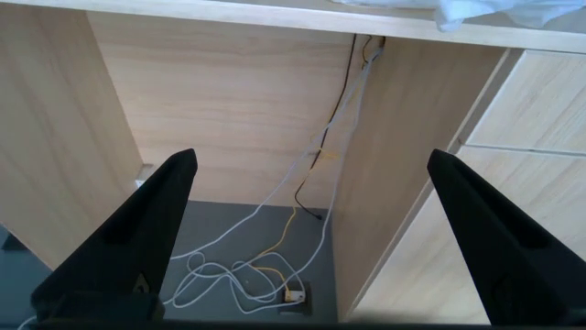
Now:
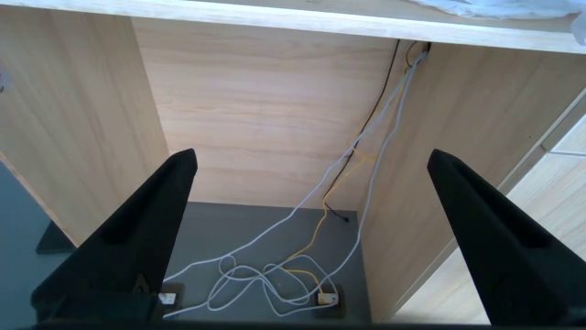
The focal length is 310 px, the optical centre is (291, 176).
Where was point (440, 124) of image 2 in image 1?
[390, 119]
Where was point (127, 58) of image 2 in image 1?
[83, 53]
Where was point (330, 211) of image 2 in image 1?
[301, 208]
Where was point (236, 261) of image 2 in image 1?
[205, 258]
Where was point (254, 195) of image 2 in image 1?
[226, 192]
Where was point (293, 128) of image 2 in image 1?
[259, 125]
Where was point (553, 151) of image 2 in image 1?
[467, 144]
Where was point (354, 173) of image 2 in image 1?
[324, 171]
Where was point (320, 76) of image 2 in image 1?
[280, 72]
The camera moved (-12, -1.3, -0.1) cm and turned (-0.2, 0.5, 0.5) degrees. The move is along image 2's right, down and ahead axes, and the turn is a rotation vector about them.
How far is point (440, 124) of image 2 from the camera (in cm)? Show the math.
Same point in image 1: (390, 119)
Lens distortion: small
Without the rotation = (390, 119) rotated by (0.2, -0.5, -0.5) degrees = (387, 117)
Shift in x = 387 − 440 = -53 px
Pixels from centre = 387 − 291 = 96 px
Depth = (focal length × move right − pixels from centre × move ahead) / shift = (310 × (-12) − 96 × (-0.1)) / (-53) = (-3720 − (-9.6)) / (-53) = -3710.4 / (-53) = 70.0 cm
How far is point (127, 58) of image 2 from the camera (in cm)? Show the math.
Same point in image 1: (83, 53)
Lens distortion: small
Without the rotation = (83, 53) rotated by (0.2, -0.5, -0.5) degrees = (78, 53)
Shift in x = 78 − 127 = -49 px
Pixels from centre = 78 − 291 = -213 px
Depth = (focal length × move right − pixels from centre × move ahead) / shift = (310 × (-12) − (-213) × (-0.1)) / (-49) = (-3720 − 21.3) / (-49) = -3741.3 / (-49) = 76.4 cm
